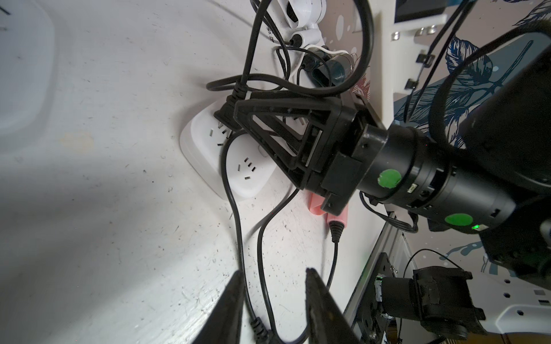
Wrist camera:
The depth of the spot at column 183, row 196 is eighteen centimetres.
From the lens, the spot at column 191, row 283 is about seventeen centimetres away.
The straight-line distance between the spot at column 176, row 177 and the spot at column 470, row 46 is sixty-five centimetres.
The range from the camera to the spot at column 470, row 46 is forty-four centimetres.
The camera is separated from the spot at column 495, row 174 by twelve centimetres.
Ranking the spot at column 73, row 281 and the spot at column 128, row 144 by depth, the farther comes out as the spot at column 128, row 144.
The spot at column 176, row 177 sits eighteen centimetres from the camera.
